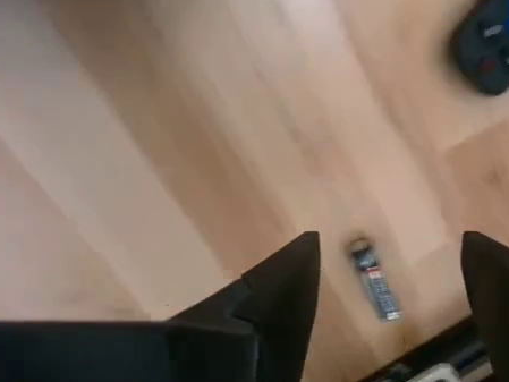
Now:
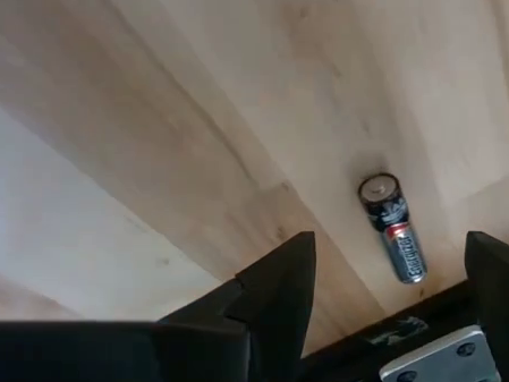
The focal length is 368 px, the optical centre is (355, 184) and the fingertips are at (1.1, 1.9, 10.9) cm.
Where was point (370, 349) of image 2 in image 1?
out of view
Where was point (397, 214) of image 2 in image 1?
[371, 262]
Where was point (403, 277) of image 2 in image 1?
[381, 315]
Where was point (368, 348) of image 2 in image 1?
out of view
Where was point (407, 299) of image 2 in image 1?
[393, 347]
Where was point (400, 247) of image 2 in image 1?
[375, 287]
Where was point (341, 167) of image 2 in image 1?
[337, 233]
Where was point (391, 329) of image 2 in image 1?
[384, 374]
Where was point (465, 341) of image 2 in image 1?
[438, 377]
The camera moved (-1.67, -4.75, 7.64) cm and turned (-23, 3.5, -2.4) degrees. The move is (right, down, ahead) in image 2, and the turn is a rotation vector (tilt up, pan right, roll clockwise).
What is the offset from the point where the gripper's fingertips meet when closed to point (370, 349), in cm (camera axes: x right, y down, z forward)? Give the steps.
In image 1: out of view, so can't triangulate
Depth by eye ≈ 16.9 cm
Right of the camera = (x − centre x) × depth / focal length = (370 − 355) × 16.9 / 368 = 0.7 cm
Down from the camera = (y − centre y) × depth / focal length = (349 − 184) × 16.9 / 368 = 7.6 cm
Offset = (right, down, depth) − fingertips = (0.7, 7.6, 16.9) − (1.1, 1.9, 10.9) = (-0.4, 5.7, 6.0) cm
Is that point where the fingertips would close? no
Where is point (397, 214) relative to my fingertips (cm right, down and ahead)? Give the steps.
In image 1: (371, 262)
Lens distortion: small
Corrected for the turn = (371, 262) rotated by (23, -3.5, 2.4) degrees = (348, 112)
Shift in y = 112 − 214 = -102 px
Pixels from centre = 112 − 184 = -72 px
Depth = (focal length × move down − pixels from centre × move ahead) / shift = (368 × (-4.75) − (-72) × 7.64) / (-102) = (-1748 − (-550.08)) / (-102) = -1197.92 / (-102) = 11.7 cm
Right of the camera = (x − centre x) × depth / focal length = (397 − 355) × 11.7 / 368 = 1.3 cm
Down from the camera = (y − centre y) × depth / focal length = (214 − 184) × 11.7 / 368 = 1.0 cm
Offset = (right, down, depth) − fingertips = (1.3, 1.0, 11.7) − (1.1, 1.9, 10.9) = (0.2, -0.9, 0.8) cm
Is that point where the fingertips would close? maybe
